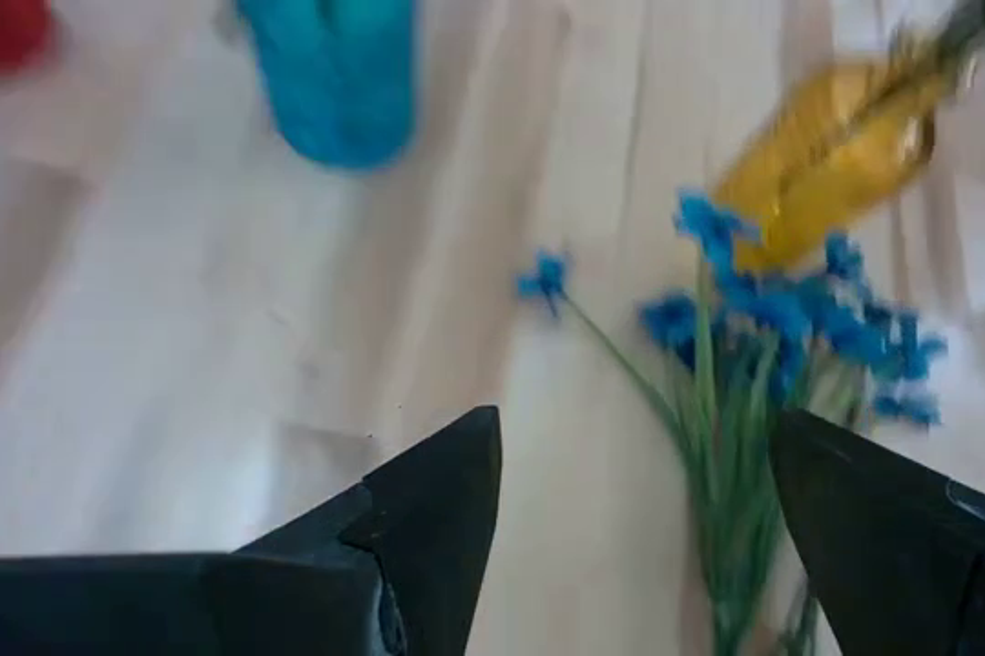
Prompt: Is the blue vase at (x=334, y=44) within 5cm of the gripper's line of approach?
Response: No.

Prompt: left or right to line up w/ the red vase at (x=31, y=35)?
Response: Left.

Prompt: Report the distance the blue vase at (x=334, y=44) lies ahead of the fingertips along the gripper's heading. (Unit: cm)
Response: 13.6cm.

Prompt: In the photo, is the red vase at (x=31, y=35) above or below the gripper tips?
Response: Above.

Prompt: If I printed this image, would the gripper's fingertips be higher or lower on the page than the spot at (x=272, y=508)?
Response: Higher.

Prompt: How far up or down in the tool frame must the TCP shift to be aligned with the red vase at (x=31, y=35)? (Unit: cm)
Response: Up: 8.8cm.

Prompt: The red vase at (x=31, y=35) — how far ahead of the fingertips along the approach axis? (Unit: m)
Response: 0.168m.

